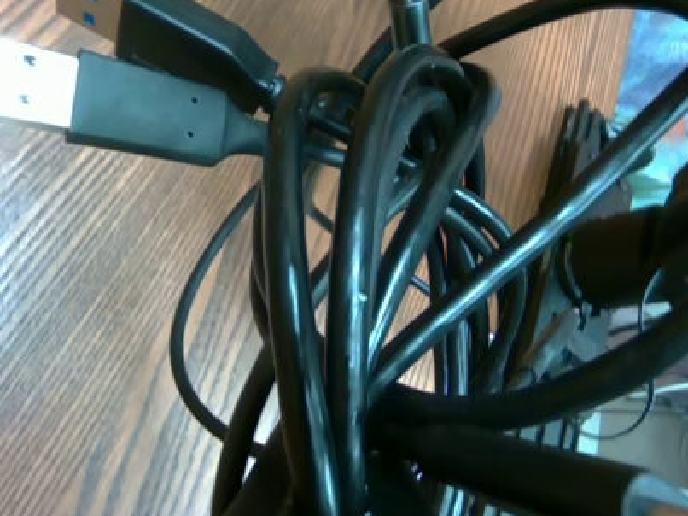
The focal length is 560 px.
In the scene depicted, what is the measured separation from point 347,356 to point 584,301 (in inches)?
12.89

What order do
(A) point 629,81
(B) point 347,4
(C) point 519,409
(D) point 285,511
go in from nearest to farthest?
(D) point 285,511 < (C) point 519,409 < (B) point 347,4 < (A) point 629,81

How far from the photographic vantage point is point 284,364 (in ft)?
0.243

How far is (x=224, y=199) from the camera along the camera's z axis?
28.7 centimetres

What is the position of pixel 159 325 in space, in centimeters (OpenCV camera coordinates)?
(-8.6, 3.1, 25.9)

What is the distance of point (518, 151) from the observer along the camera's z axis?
42.0 cm

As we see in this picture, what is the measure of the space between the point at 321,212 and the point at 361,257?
0.241 m

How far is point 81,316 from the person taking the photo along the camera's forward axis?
0.242 metres

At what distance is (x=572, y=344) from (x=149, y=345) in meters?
0.258

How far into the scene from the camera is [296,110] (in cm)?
8.6

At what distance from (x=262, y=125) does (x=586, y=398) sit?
72 mm

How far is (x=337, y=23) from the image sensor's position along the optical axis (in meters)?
0.348

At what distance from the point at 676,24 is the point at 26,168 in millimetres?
875

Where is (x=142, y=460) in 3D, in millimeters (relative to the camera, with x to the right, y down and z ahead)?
(-88, 89, 245)

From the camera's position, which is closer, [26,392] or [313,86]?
[313,86]

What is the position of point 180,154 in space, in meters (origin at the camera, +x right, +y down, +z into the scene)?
(-0.028, -0.018, 0.095)

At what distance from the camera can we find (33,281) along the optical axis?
9.21 inches

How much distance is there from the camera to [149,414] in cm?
24.9

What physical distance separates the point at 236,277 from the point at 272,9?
0.535 feet

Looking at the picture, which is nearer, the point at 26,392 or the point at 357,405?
the point at 357,405

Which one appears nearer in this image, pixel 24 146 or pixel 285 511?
pixel 285 511

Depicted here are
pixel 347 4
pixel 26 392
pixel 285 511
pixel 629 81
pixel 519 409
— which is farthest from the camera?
pixel 629 81

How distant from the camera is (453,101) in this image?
0.107 metres
